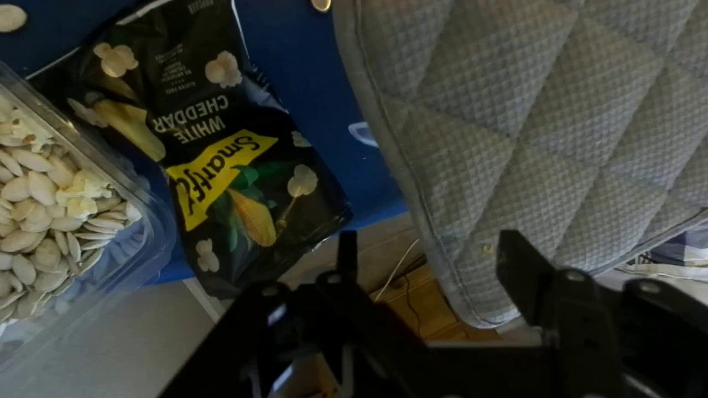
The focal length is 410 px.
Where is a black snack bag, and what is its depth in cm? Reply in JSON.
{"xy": [163, 83], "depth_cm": 22.4}
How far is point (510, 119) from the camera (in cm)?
17.5
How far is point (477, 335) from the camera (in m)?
1.192
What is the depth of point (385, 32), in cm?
14.9
